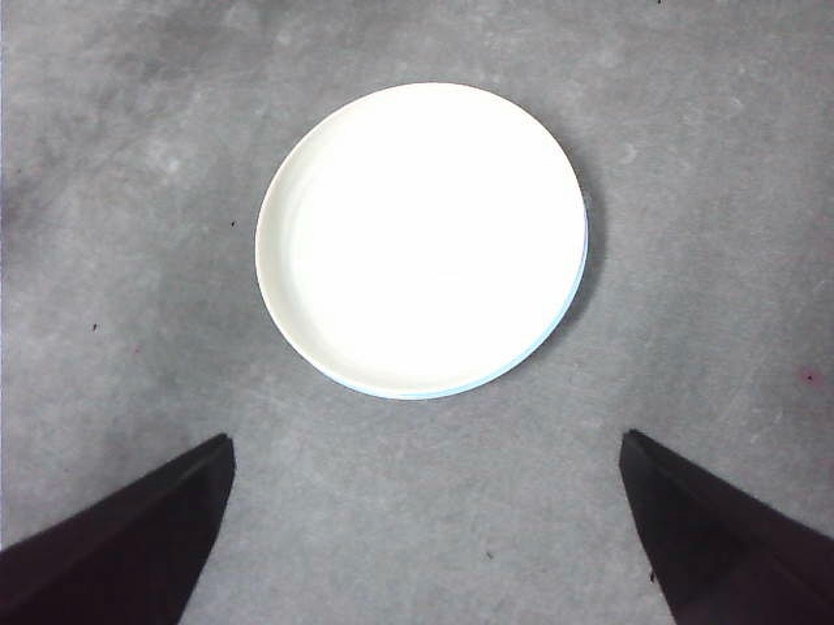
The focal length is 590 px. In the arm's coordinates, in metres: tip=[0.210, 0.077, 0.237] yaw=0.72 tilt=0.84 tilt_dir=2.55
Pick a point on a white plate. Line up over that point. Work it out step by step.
White plate: at (420, 236)
Going straight down, the gripper lands at: (535, 532)
Offset right in the image ≈ -0.061 m
Offset up in the image ≈ 0.180 m
Image right, in the arm's axes = (cos(yaw), sin(yaw)) = (cos(0.72), sin(0.72)) = (0.752, 0.659)
Image up, in the arm's axes = (-sin(yaw), cos(yaw)) = (-0.659, 0.752)
Move = offset right × image right + offset up × image up = -0.061 × (0.752, 0.659) + 0.180 × (-0.659, 0.752) = (-0.164, 0.095) m
Target = tip + move = (0.210, 0.077) + (-0.164, 0.095) = (0.046, 0.172) m
Length of the move = √((-0.164)² + 0.095²) = 0.190 m
Lined up before moving (within 0.02 m)? 0.190 ≥ 0.02, so no
